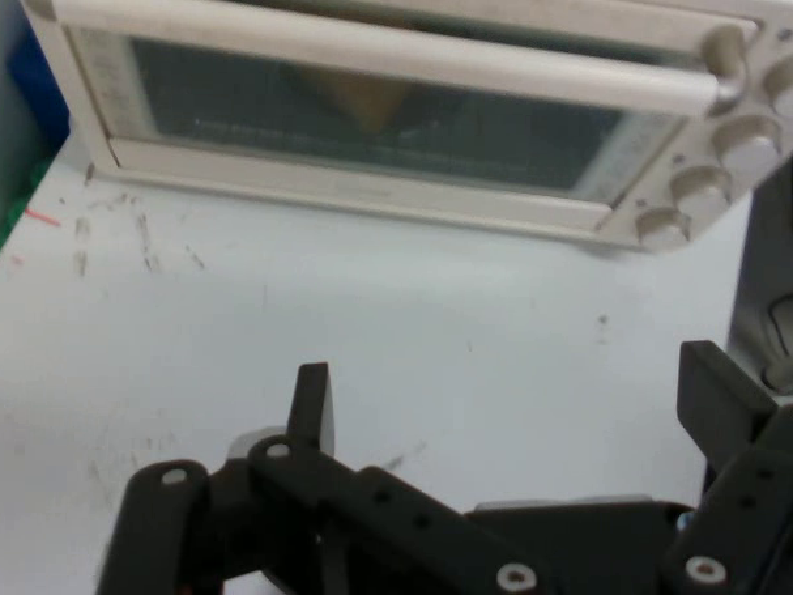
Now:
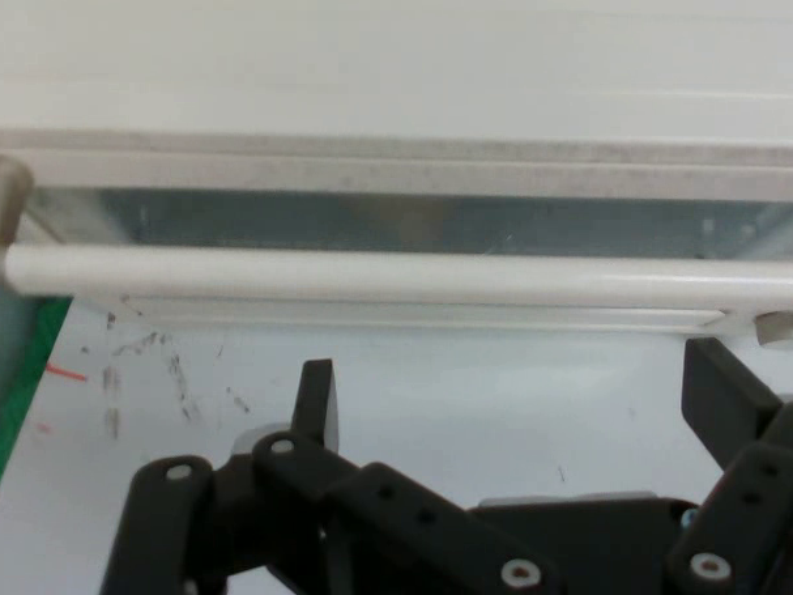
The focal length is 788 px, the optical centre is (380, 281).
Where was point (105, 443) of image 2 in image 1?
[71, 280]
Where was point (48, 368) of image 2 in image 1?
[27, 211]
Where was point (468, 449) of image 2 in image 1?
[393, 317]
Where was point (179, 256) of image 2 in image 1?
[183, 4]
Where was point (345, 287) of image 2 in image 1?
[310, 45]
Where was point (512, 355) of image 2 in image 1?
[439, 246]
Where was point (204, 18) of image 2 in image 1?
out of view
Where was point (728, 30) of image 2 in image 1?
out of view
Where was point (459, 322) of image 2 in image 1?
[396, 205]
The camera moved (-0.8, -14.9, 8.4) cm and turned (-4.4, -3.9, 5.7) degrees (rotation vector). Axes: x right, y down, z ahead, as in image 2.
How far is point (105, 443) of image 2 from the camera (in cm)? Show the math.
Match in image 1: (71, 280)
Lens distortion: small
With the camera's turn undone = (71, 280) rotated by (4.4, 3.9, -5.7) degrees = (129, 248)
Disparity in y = 248 - 443 = -195 px
Pixels from centre = 248 - 281 = -33 px
Depth = (focal length * move down - pixels from centre * move ahead) / disparity = (788 * (-14.9) - (-33) * 8.4) / (-195) = (-11741.2 - (-277.2)) / (-195) = -11464 / (-195) = 58.8 cm
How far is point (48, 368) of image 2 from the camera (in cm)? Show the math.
Match in image 1: (27, 211)
Lens distortion: small
With the camera's turn undone = (27, 211) rotated by (4.4, 3.9, -5.7) degrees = (79, 185)
Disparity in y = 185 - 368 = -183 px
Pixels from centre = 185 - 281 = -96 px
Depth = (focal length * move down - pixels from centre * move ahead) / disparity = (788 * (-14.9) - (-96) * 8.4) / (-183) = (-11741.2 - (-806.4)) / (-183) = -10934.8 / (-183) = 59.8 cm
